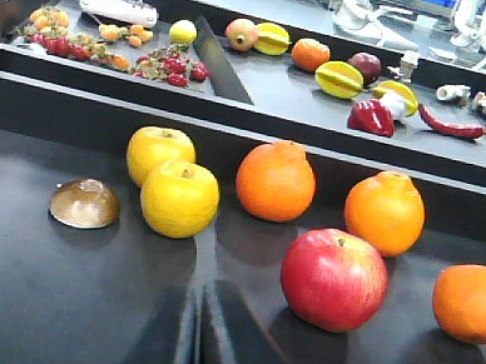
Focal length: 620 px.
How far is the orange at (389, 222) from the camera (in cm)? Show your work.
Actual size: about 9.4 cm
Opposite edges: (367, 178), (404, 252)
Size in pixels = sqrt((404 - 367)^2 + (252 - 178)^2) = 83 px
Distance = focal length * actual size / size in pixels = 620 * 9.4 / 83 = 70.2 cm
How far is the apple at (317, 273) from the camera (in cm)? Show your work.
Actual size: about 9.3 cm
Opposite edges: (283, 259), (382, 301)
Size in pixels = sqrt((382 - 283)^2 + (301 - 259)^2) = 108 px
Distance = focal length * actual size / size in pixels = 620 * 9.3 / 108 = 53.4 cm
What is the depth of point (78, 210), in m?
0.62
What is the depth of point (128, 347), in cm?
49.5
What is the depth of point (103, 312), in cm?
52.3
